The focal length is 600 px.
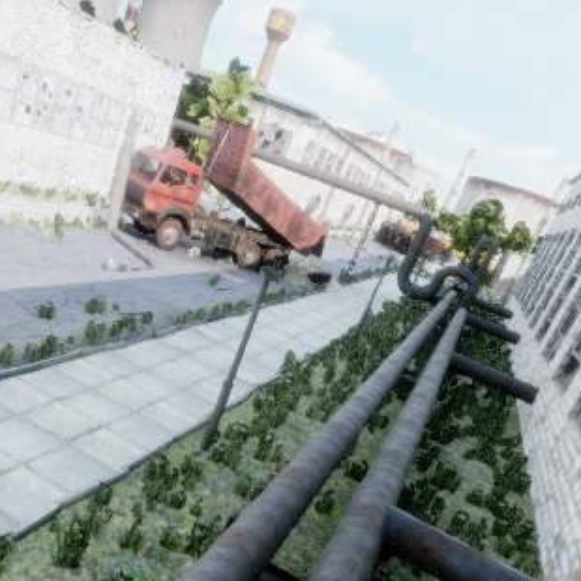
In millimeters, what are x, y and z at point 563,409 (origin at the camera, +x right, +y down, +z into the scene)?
(6732, 3111, 15688)

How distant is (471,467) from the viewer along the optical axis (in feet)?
47.4

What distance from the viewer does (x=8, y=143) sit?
2661 centimetres

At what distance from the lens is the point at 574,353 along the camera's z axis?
18810 mm

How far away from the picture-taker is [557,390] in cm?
1787

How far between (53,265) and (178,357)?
6.23 meters

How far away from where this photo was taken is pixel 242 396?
12.9m

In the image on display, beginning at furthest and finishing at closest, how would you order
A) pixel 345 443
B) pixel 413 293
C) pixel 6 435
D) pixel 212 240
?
pixel 413 293
pixel 212 240
pixel 345 443
pixel 6 435

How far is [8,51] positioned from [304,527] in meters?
24.0

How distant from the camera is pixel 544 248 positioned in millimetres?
48703

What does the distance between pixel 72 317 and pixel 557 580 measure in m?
11.4

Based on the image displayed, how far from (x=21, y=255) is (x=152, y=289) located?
4127 millimetres

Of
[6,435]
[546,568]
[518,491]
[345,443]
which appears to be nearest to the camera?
[6,435]

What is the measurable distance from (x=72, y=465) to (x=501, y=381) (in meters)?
15.7

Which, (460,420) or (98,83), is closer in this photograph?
(460,420)

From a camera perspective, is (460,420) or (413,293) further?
(413,293)

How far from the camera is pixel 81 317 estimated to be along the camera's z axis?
1433cm

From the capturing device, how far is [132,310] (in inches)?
642

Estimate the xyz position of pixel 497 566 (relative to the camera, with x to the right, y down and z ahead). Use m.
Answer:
(2.60, 3.53, 7.46)

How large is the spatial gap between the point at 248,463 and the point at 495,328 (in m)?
25.1

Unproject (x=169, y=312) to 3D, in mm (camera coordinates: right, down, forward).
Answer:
(-3645, 703, 17629)

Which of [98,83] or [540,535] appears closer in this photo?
[540,535]

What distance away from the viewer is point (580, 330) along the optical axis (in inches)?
749
